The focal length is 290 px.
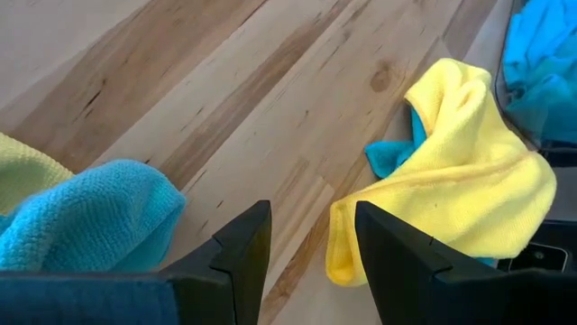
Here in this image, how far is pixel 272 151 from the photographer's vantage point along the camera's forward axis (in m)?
0.203

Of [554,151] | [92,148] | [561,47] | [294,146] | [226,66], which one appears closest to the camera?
[92,148]

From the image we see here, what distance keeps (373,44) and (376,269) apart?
0.733 feet

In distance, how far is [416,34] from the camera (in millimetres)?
284

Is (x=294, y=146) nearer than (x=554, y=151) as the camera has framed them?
Yes

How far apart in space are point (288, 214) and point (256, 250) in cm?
13.0

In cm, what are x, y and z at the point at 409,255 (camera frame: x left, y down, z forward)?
(-2.7, 2.1, 6.6)

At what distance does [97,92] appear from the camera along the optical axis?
15.6 centimetres

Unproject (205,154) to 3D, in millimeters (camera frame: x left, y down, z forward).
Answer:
(53, -6, 181)

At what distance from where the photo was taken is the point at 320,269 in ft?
0.708

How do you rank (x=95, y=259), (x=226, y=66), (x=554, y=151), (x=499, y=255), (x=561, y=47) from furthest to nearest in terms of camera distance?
(x=554, y=151), (x=561, y=47), (x=499, y=255), (x=226, y=66), (x=95, y=259)

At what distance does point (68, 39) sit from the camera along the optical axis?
0.151m

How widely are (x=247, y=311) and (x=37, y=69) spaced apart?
6.33 inches

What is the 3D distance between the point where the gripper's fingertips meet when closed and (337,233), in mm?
91

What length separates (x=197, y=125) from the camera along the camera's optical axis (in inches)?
7.10

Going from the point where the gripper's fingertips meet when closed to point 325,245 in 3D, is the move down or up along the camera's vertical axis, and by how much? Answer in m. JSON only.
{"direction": "down", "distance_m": 0.041}

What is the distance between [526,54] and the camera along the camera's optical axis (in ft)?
1.064

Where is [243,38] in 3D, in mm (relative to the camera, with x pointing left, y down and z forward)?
(32, -86, 198)

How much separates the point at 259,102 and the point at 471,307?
0.175m

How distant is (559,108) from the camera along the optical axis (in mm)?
314

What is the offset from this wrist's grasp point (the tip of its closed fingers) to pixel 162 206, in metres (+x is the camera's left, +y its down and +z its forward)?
(0.072, 0.001, 0.031)

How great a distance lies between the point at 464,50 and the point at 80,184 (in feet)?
1.216

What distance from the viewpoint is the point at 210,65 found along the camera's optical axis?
0.186 meters

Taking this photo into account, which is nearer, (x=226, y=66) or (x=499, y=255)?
(x=226, y=66)

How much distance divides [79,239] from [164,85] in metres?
0.101

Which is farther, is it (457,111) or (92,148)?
(457,111)

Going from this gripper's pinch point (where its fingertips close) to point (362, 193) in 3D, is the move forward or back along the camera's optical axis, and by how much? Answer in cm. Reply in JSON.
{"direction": "forward", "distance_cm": 8.7}
